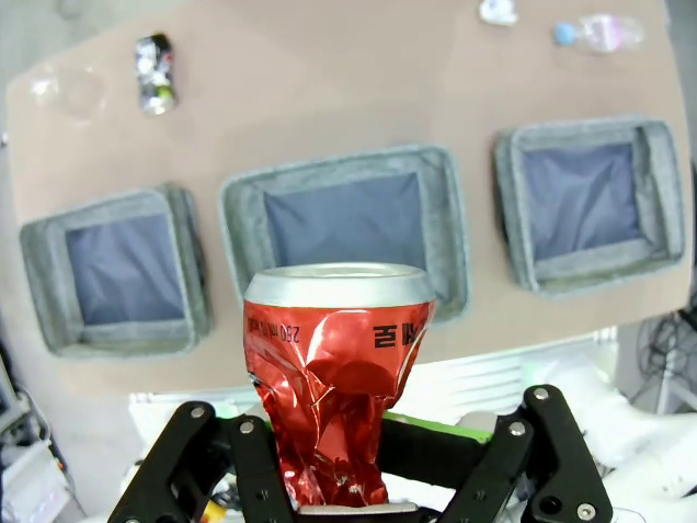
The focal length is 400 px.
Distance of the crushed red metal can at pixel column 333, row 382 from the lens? 102 mm
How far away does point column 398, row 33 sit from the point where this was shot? 490 mm
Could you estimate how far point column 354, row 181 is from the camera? 524 mm
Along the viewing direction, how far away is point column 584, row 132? 454 mm
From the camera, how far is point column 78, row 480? 1696 mm
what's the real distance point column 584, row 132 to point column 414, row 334 494 mm
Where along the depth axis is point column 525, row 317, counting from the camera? 563 mm
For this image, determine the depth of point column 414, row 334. 111 mm
